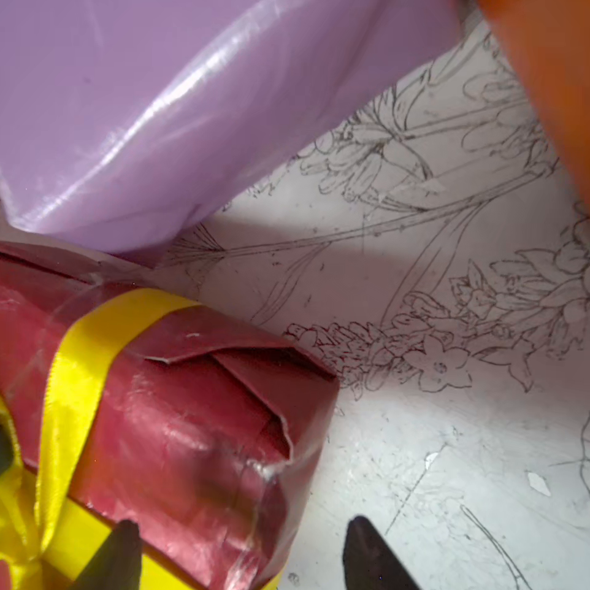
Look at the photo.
how far till the fingertips are even with the yellow ribbon
[A] 2.6 cm [B] 1.5 cm
A

Relative to the hand, does the yellow ribbon fall on the left or right?
[A] right [B] left
B

